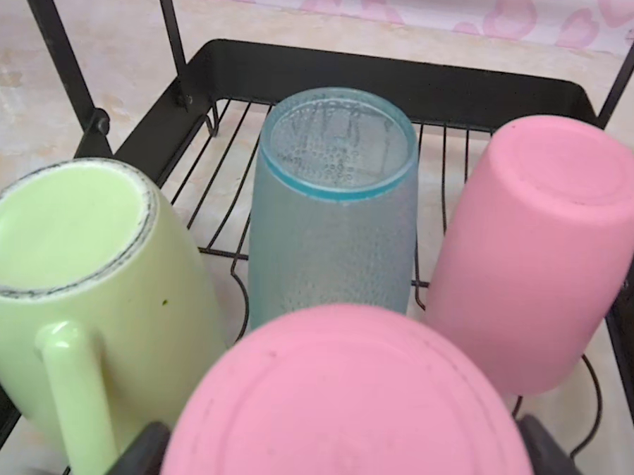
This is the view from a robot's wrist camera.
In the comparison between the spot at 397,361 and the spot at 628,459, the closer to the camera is the spot at 397,361.
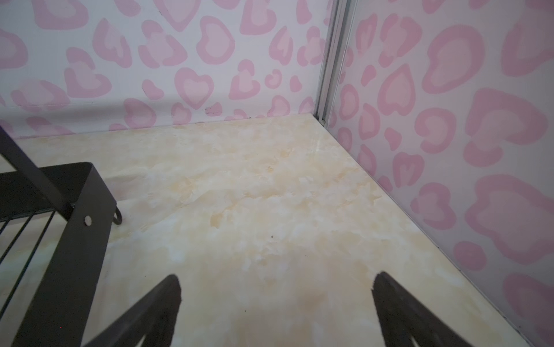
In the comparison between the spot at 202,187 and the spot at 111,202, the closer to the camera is the spot at 111,202.
